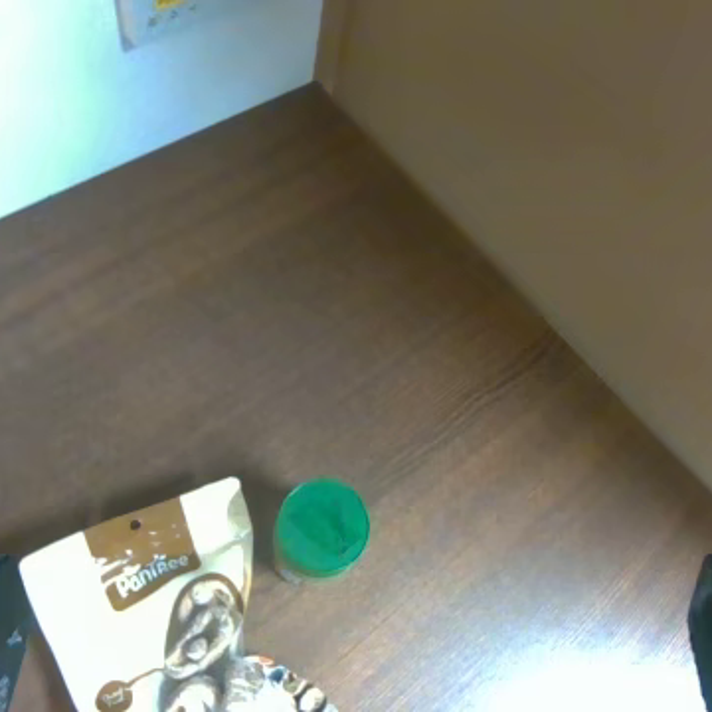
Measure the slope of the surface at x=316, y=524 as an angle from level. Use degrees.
3
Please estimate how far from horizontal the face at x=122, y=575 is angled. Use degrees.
26
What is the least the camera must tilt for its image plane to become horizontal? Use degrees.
28
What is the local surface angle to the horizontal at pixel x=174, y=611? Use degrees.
14
